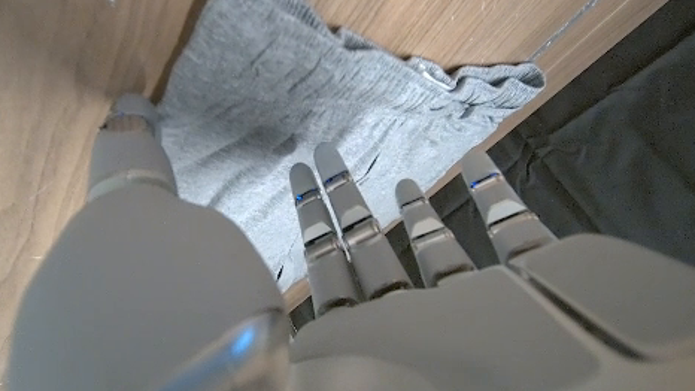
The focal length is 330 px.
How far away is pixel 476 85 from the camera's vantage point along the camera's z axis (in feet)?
1.062

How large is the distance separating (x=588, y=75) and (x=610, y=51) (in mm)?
36

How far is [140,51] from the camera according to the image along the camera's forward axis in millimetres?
119

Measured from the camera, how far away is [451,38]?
0.837 ft

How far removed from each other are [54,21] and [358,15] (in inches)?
5.24

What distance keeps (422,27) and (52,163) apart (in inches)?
8.46

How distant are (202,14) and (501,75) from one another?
1.021ft

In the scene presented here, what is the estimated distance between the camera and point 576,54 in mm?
497

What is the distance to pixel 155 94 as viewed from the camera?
0.446ft

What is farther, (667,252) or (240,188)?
(667,252)

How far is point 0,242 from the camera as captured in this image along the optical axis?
0.140 metres

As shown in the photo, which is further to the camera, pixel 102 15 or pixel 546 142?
pixel 546 142

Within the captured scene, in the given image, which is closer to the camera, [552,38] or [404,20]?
[404,20]

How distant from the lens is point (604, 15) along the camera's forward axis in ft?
1.425

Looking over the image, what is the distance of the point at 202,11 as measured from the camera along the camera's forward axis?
4.85 inches

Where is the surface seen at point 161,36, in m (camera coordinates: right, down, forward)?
(-0.071, -0.056, 0.120)

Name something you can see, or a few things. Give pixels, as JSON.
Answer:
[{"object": "cloth", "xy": [266, 96]}]

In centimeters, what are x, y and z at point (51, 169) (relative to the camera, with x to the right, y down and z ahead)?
(-13.2, -1.1, 13.0)
